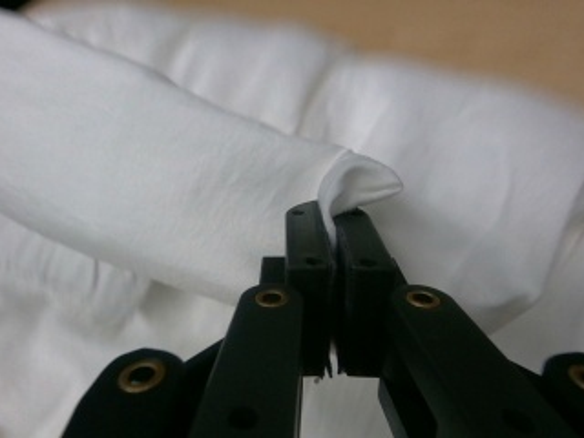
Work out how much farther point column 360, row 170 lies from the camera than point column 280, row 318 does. 4.2 cm
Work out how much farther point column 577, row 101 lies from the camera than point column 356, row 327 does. 10.5 cm
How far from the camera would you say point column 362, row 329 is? 7.8 cm
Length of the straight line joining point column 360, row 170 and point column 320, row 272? 4.2 cm
